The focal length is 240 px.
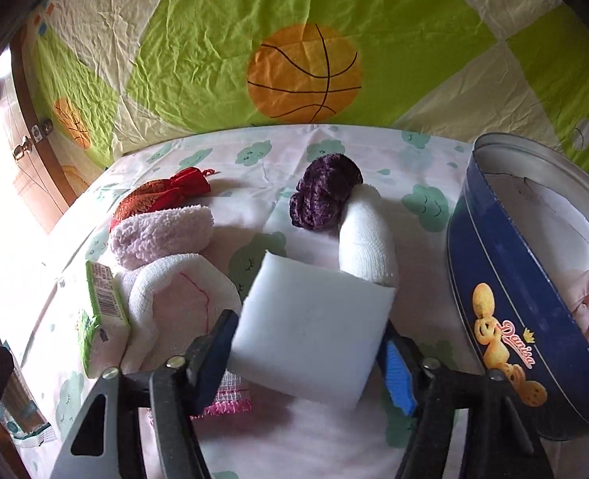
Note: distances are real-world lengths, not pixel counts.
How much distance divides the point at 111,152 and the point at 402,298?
61.2 centimetres

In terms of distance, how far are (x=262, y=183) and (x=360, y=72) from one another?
0.595 feet

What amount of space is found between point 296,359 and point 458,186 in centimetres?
22.2

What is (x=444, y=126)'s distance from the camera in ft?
0.856

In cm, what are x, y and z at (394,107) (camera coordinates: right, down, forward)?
(13.0, -17.6, 26.6)

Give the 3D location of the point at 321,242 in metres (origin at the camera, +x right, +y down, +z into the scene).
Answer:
(0.019, 0.002, 0.171)

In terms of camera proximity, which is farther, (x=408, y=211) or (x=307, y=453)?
(x=408, y=211)

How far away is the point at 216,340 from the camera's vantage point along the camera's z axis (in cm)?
8.7

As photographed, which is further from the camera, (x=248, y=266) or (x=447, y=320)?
(x=248, y=266)

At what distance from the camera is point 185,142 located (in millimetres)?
369

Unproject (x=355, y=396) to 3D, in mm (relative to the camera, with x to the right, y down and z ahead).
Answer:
(24, 64, 81)

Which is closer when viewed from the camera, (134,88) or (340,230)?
(340,230)

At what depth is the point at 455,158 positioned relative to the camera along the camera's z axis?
233 millimetres

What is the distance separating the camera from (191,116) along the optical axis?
1.070 ft

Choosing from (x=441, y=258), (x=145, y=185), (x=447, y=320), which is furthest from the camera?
(x=145, y=185)

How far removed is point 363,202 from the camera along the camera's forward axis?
0.478ft

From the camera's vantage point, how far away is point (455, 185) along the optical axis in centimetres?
19.9

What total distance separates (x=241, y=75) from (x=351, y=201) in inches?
9.57

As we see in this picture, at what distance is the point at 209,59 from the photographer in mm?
241

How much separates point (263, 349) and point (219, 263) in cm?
9.5

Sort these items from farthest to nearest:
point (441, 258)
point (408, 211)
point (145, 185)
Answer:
point (145, 185) > point (408, 211) > point (441, 258)

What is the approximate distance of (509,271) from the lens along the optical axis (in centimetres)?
7.3
